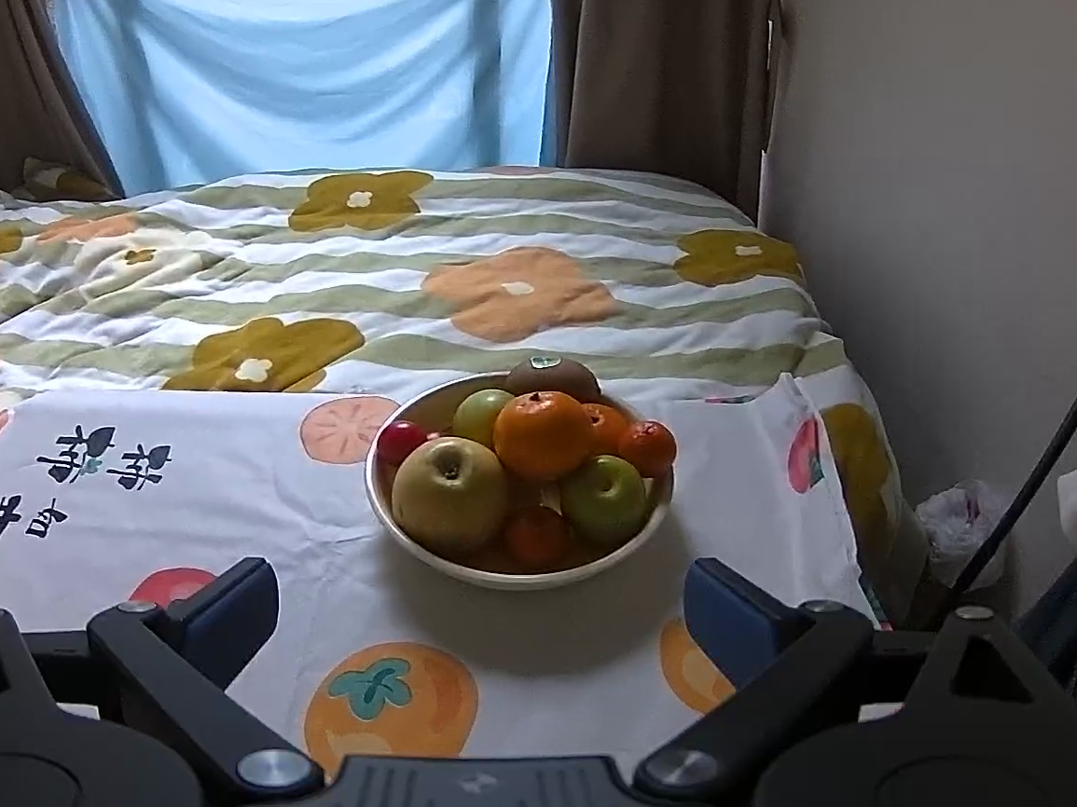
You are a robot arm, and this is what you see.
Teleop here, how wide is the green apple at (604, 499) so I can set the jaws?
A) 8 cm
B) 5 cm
B
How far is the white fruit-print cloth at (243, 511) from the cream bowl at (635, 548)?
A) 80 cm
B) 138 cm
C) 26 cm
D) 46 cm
C
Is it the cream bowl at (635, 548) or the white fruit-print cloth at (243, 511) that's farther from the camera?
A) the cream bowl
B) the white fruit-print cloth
B
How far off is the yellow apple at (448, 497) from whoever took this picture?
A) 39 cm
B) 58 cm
A
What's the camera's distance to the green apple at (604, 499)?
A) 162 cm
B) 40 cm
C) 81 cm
B
